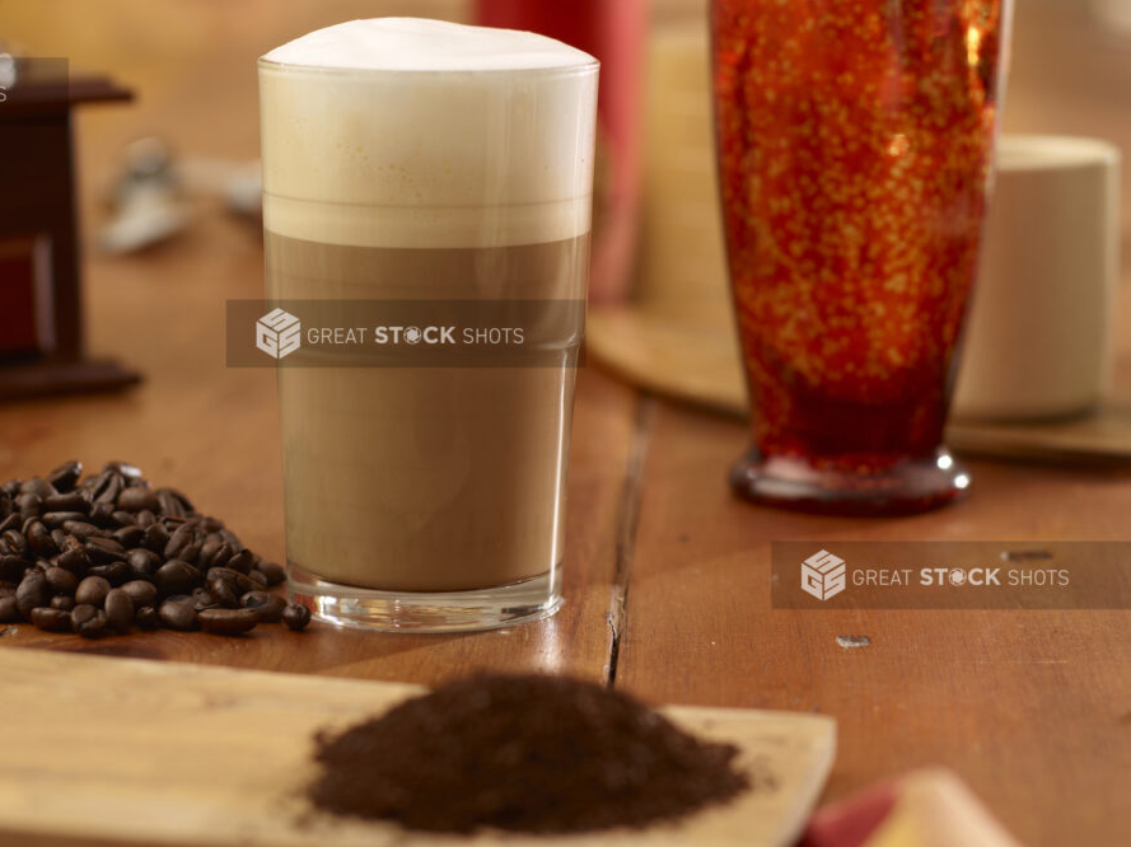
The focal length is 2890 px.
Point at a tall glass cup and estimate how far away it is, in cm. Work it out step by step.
Position in the image: (417, 237)
Edge pixels: (426, 23), (426, 630)
Size in pixels = 630 − 23 = 607 px
Actual size ≈ 14.8 cm
Depth = focal length × actual size ÷ size in pixels = 2890 × 14.8 ÷ 607 = 70.5 cm
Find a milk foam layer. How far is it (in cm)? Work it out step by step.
Position in the image: (426, 136)
Edge pixels: (263, 132), (590, 139)
Size in pixels = √((590 − 263)² + (139 − 132)²) = 327 px
Actual size ≈ 7.8 cm
Depth = focal length × actual size ÷ size in pixels = 2890 × 7.8 ÷ 327 = 68.9 cm
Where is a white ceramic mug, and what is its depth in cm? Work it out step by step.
Position in the image: (1045, 284)
Edge pixels: (1022, 417), (1068, 136)
Size in pixels = √((1068 − 1022)² + (417 − 136)²) = 285 px
Actual size ≈ 8.6 cm
Depth = focal length × actual size ÷ size in pixels = 2890 × 8.6 ÷ 285 = 87.2 cm
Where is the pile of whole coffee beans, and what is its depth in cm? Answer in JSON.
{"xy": [46, 557], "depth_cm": 74.5}
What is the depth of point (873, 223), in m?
0.792
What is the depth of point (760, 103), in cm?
79.7
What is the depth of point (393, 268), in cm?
69.8
